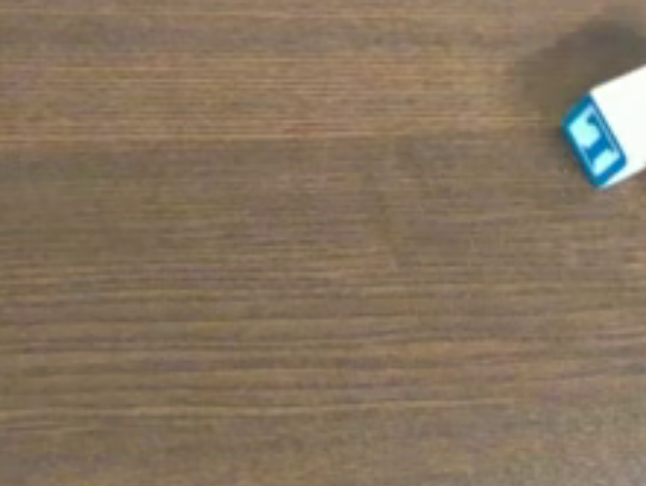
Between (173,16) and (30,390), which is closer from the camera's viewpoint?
(30,390)

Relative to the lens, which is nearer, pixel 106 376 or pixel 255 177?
pixel 106 376

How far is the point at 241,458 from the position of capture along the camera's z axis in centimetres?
32.8

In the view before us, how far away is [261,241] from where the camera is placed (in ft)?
1.158

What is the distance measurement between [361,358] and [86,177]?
0.396 ft

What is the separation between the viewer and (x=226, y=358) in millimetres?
338

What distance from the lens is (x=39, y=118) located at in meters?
0.357

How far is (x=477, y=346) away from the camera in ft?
1.148

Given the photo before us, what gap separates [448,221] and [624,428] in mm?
101

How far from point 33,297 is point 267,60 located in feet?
0.416

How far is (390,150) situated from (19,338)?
15.4 centimetres

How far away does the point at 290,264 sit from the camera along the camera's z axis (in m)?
0.351

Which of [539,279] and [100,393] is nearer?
[100,393]

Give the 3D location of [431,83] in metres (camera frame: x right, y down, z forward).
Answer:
(0.043, -0.062, 0.380)

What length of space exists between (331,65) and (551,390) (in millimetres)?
150

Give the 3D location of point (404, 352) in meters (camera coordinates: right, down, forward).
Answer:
(0.030, 0.041, 0.346)

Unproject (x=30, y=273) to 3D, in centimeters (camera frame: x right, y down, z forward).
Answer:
(-10.4, 1.2, 33.9)

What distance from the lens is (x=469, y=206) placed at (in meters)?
0.366

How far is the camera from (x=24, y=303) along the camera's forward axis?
0.336 meters

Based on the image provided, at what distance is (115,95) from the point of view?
0.364 metres

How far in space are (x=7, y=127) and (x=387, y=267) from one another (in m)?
0.149
